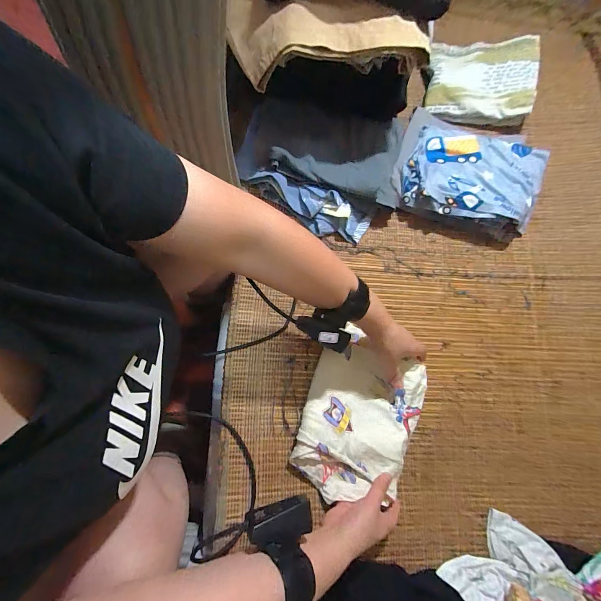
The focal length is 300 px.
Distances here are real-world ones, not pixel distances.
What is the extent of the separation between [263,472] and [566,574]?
433 millimetres

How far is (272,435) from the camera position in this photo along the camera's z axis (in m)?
0.445

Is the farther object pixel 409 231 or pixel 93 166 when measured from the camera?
pixel 409 231

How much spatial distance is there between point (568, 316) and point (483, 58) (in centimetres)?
52.6

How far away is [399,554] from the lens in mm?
434

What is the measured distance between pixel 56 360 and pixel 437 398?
0.502 metres

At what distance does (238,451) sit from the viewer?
42.7 centimetres

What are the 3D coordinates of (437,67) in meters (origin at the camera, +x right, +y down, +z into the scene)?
(0.273, -0.463, 0.599)

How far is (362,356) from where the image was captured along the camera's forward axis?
485mm

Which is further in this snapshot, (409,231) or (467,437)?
(409,231)

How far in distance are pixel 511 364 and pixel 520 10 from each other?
0.760 metres

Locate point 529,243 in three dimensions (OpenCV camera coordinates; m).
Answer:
(0.426, -0.106, 0.563)

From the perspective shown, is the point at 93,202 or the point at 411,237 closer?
the point at 93,202

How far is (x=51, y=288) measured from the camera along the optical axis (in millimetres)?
188

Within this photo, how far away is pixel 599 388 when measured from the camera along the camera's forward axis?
0.503m

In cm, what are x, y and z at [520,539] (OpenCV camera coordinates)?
(32.4, 35.1, 44.4)

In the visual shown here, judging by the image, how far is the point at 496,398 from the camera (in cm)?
50.1

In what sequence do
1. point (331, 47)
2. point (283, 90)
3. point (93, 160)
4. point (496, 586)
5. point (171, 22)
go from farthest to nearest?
point (283, 90), point (496, 586), point (331, 47), point (171, 22), point (93, 160)

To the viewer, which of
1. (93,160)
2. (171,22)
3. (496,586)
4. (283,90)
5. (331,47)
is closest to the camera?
(93,160)

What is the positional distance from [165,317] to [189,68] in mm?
224

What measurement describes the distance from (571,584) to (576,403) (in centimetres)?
24.9

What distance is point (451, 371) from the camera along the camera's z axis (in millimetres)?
510

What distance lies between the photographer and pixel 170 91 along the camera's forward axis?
0.288 metres
